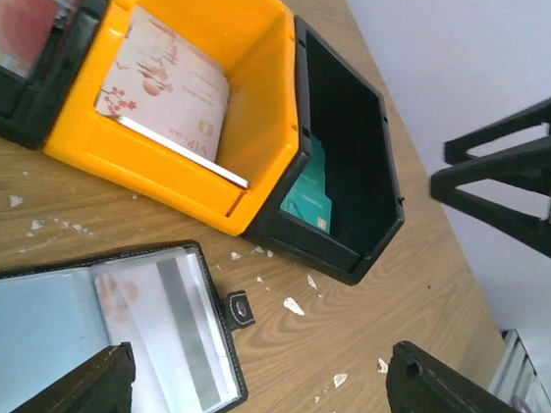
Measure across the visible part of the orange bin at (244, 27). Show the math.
Physical span ≈ 12.0 cm
Opposite edges: (92, 44), (297, 134)
Span in pixels = √((297 − 92)² + (134 − 44)²) = 224 px
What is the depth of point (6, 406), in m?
0.15
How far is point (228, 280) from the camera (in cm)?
26.4
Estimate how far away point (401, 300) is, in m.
0.41
